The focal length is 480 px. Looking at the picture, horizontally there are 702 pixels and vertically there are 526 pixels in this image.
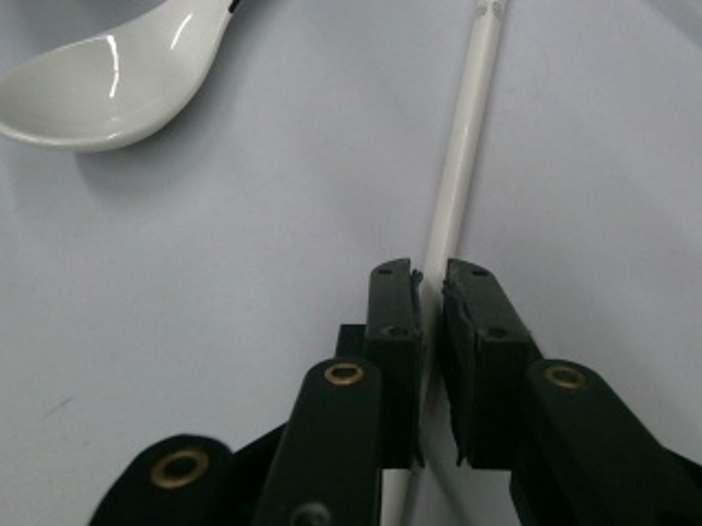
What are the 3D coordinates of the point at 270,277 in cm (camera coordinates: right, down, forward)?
(-2.0, 0.4, 12.0)

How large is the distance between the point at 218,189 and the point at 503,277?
0.078m

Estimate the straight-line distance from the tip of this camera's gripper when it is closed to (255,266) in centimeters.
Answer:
4.1

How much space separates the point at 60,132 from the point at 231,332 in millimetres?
63

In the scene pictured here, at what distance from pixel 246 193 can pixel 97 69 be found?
0.053 m

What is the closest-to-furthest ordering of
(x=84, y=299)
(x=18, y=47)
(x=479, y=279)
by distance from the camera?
(x=479, y=279), (x=84, y=299), (x=18, y=47)

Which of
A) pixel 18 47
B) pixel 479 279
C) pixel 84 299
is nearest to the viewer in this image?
pixel 479 279

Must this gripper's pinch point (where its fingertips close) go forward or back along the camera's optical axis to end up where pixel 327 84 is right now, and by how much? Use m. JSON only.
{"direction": "forward", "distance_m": 0.031}

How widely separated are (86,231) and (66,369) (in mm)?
36

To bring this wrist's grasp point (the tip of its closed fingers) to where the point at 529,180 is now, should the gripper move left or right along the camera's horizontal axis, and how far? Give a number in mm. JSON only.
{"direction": "right", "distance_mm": 32}

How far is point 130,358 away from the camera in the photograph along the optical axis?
4.52 inches

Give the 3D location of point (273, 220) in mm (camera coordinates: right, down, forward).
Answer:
(-20, -11, 126)

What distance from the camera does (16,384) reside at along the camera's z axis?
115 millimetres

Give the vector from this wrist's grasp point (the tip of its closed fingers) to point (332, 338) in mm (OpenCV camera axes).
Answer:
(-20, 9, 1)

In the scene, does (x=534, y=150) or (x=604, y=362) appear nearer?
(x=604, y=362)

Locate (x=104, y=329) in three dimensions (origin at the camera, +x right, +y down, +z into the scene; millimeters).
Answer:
(-59, 16, 118)

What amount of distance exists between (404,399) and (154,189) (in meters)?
0.095

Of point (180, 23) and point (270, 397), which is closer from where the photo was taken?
point (270, 397)

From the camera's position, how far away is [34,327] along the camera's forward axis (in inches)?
4.71

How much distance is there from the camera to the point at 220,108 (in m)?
0.141

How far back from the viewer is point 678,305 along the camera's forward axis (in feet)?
0.356

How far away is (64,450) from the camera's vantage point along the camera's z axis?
108 millimetres

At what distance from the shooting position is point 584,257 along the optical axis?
11.5cm

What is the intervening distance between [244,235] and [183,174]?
0.027 metres

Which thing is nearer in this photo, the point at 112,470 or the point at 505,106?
the point at 112,470

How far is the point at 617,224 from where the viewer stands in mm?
118

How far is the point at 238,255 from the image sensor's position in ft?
0.403
